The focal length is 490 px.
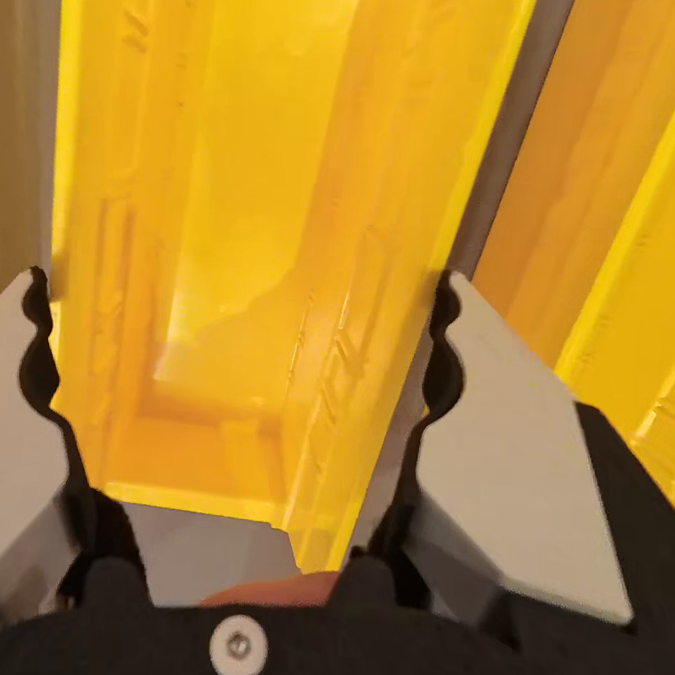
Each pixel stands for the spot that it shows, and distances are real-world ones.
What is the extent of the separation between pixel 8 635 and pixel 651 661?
68 mm

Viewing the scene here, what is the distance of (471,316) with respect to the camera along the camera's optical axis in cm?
11.3

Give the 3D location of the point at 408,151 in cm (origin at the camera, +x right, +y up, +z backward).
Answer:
(2.0, 5.8, -15.4)

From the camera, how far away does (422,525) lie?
0.07 m

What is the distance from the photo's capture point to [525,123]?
25.7 cm

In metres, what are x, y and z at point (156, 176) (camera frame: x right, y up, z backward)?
(-0.072, 0.064, -0.179)

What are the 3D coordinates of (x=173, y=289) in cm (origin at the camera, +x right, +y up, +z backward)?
(-8.4, 2.5, -23.2)

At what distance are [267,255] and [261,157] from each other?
0.152 feet

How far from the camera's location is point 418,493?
0.243ft

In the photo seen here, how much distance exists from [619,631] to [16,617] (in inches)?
2.87

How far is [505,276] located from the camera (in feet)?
0.81

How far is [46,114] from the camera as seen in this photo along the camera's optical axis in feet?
0.69

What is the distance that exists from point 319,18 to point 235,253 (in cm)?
10.7

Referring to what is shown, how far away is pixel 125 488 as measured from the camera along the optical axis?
8.44 inches

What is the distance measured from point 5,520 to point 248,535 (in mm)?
299

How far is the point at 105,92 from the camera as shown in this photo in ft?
0.39

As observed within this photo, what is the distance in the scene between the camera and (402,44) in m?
0.17
